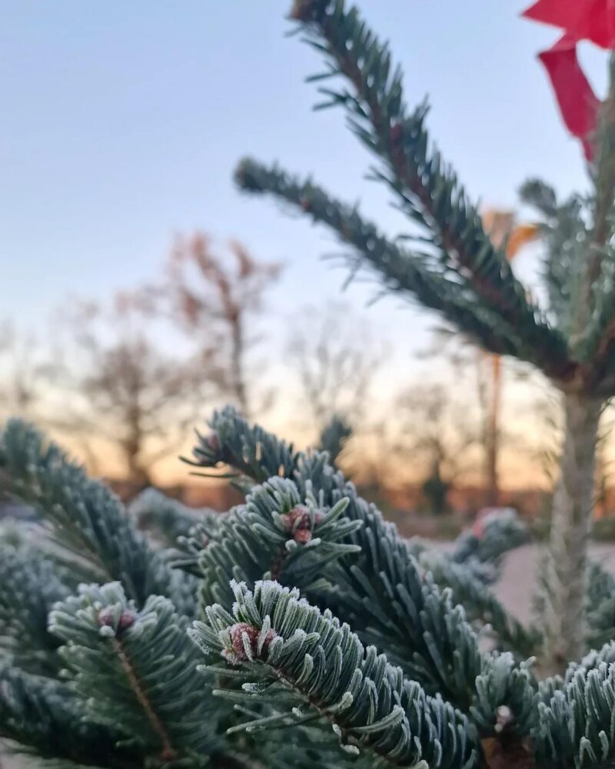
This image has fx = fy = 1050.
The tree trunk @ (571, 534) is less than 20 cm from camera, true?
no

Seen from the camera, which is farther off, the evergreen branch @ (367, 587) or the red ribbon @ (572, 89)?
My answer is the red ribbon.

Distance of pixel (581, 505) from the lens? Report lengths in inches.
22.4 in from the camera.

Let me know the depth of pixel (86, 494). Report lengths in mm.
I'd estimate 562 mm.

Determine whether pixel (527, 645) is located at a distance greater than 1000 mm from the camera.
no

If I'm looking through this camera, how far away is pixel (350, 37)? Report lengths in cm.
About 51.2 cm.

